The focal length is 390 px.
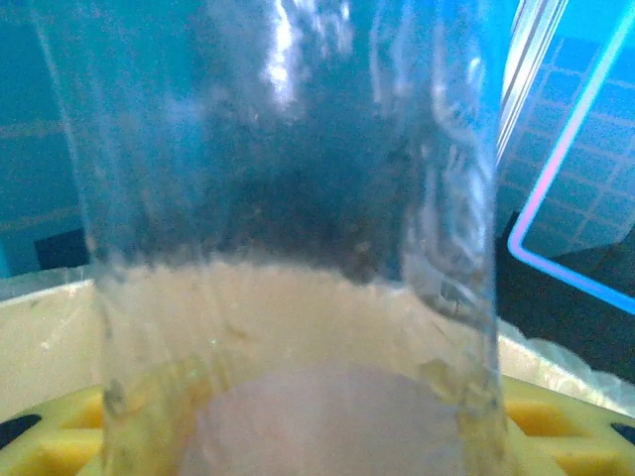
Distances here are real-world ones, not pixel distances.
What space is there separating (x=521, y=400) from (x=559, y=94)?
1.572ft

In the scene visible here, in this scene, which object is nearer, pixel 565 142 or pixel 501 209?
pixel 565 142

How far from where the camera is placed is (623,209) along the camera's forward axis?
1.418 feet

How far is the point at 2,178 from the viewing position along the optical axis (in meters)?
0.134

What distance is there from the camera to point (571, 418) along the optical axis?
0.211 feet

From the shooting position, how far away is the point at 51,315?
13.1 centimetres

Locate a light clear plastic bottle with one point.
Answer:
[288,198]

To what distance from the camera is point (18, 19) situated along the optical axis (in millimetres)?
116

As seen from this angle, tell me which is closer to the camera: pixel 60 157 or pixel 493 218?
pixel 60 157

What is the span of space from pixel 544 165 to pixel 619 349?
250 millimetres

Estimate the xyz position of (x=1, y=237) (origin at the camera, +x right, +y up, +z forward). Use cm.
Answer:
(-11.8, 0.0, 14.2)

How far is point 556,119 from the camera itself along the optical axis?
44.7 cm

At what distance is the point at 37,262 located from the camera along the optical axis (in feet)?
0.511

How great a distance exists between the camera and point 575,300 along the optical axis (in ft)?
1.617

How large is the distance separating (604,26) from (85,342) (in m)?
0.524

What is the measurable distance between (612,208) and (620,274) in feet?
0.264

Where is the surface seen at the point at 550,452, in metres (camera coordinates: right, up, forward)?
(0.034, -0.032, 0.056)

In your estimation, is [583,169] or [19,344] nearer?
[19,344]
